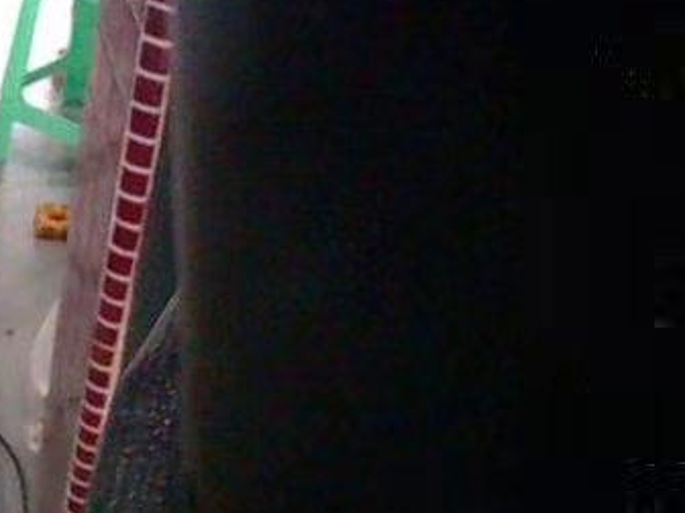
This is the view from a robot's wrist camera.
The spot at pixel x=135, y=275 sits 0.425 metres from the camera.
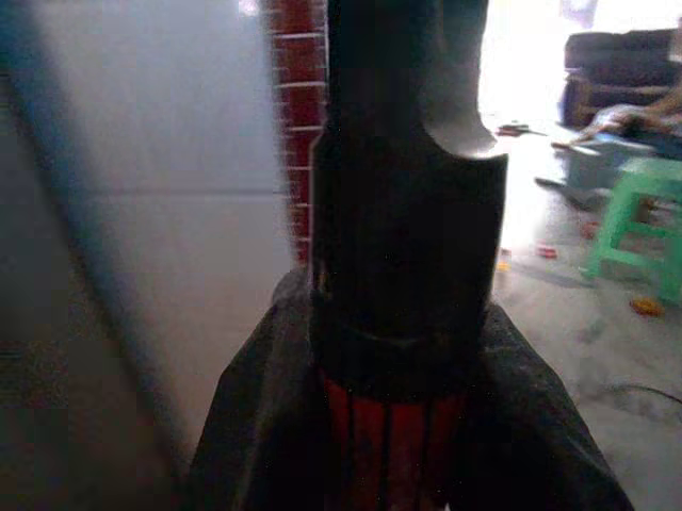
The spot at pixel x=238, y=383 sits 0.061 metres from the camera.
